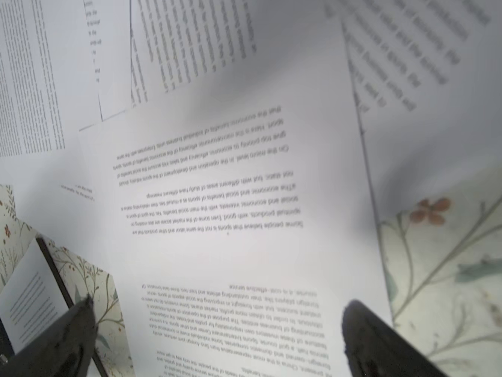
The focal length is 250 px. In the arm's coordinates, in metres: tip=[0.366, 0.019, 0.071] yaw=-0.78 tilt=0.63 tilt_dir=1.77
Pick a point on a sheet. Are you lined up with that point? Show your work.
Sheet: pixel (229, 169)
Spot straight below the gripper: (272, 252)
Error right in the picture ≈ -0.027 m
Error up in the picture ≈ 0.044 m
Picture right, in the arm's axes = (cos(yaw), sin(yaw)) = (cos(-0.78), sin(-0.78)) = (0.711, -0.703)
Picture up, in the arm's axes = (-sin(yaw), cos(yaw)) = (0.703, 0.711)
Move = error right · picture right + error up · picture up = -0.027 · (0.711, -0.703) + 0.044 · (0.703, 0.711) = (0.012, 0.050) m
Goal = tip + move = (0.366, 0.019) + (0.012, 0.050) = (0.378, 0.069) m
Length of the move = √(0.012² + 0.050²) = 0.051 m
Lined up (within 0.02 m)? 0.051 ≥ 0.02, so no
